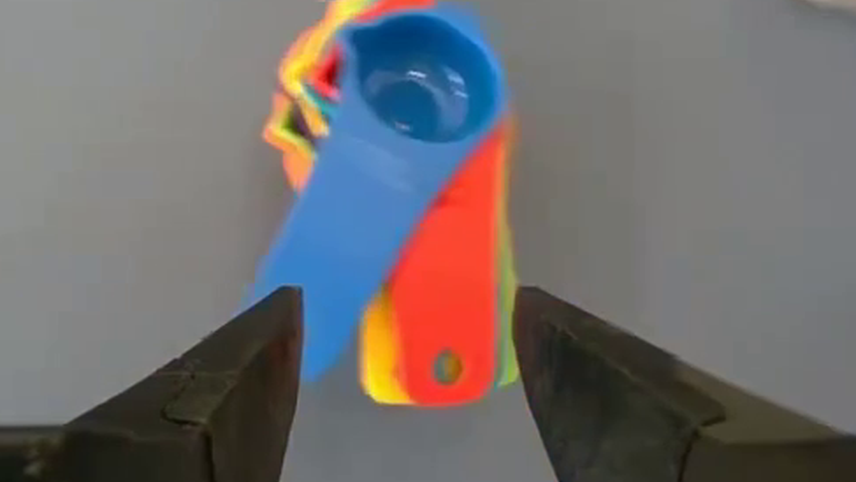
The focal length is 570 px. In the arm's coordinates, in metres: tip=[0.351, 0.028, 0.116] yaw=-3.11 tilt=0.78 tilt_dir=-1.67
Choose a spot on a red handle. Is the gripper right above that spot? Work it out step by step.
Red handle: pixel (450, 303)
Where the gripper would land: (366, 365)
Offset right in the picture ~ 0.023 m
Offset up in the picture ~ 0.016 m
Picture right, in the arm's axes = (cos(yaw), sin(yaw)) = (cos(-3.11), sin(-3.11)) = (-1.000, -0.032)
Picture up, in the arm's axes = (-sin(yaw), cos(yaw)) = (0.032, -1.000)
Move = offset right * picture right + offset up * picture up = 0.023 * (-1.000, -0.032) + 0.016 * (0.032, -1.000) = (-0.022, -0.017) m
Goal = tip + move = (0.351, 0.028) + (-0.022, -0.017) = (0.329, 0.011) m
Length of the move = sqrt((-0.022)**2 + (-0.017)**2) = 0.028 m
Lined up (within 0.02 m)? 0.028 >= 0.02, so no
